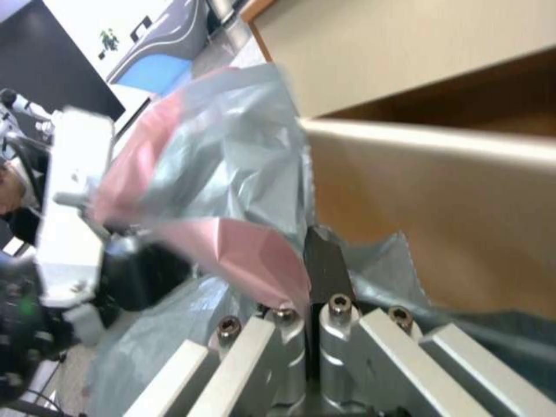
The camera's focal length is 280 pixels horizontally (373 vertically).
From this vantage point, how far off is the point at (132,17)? 470.8 cm
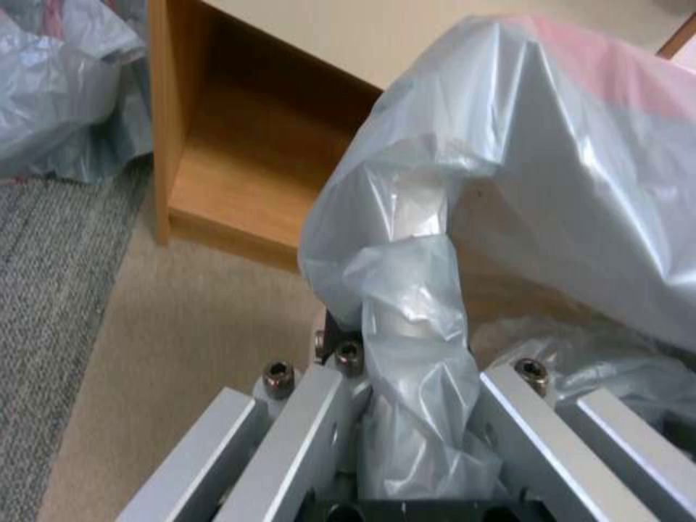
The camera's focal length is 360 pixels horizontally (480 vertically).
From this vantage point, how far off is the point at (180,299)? 44.6 cm
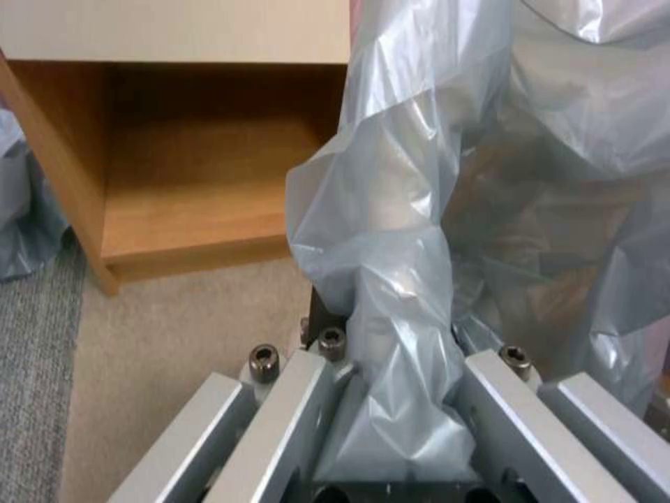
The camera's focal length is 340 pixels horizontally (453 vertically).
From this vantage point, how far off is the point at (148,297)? 48.9 cm
